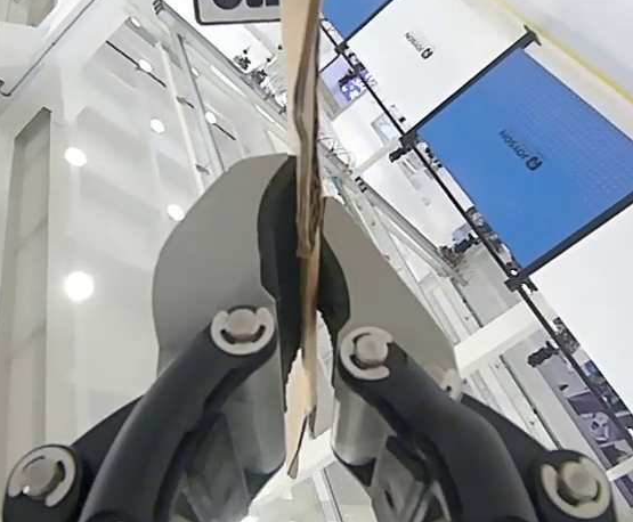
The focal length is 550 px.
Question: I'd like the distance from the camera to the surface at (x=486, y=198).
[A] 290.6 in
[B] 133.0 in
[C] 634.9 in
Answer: B

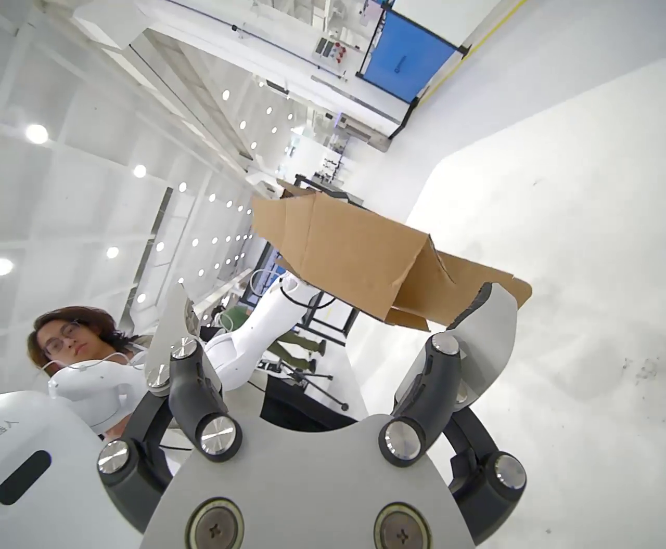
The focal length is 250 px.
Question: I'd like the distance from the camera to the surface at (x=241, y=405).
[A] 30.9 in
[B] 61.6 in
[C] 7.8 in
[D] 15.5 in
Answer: A

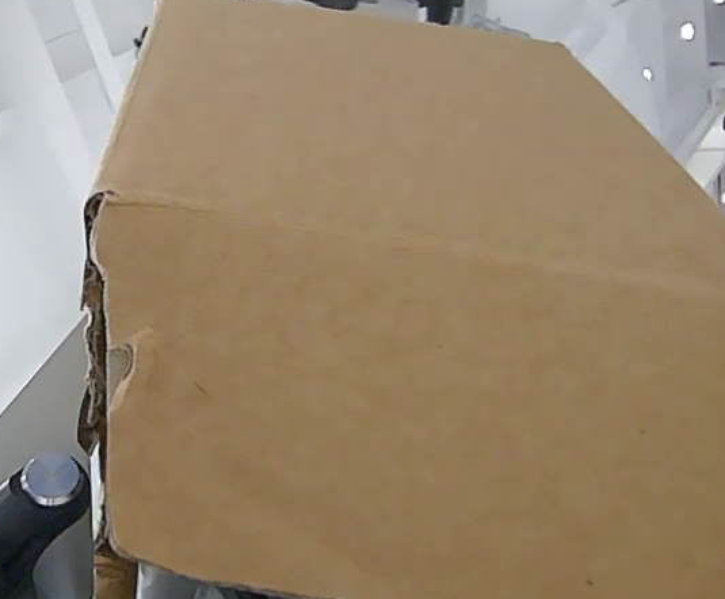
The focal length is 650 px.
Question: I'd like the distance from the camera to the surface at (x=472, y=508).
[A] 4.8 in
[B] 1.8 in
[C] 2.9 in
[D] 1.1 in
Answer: C

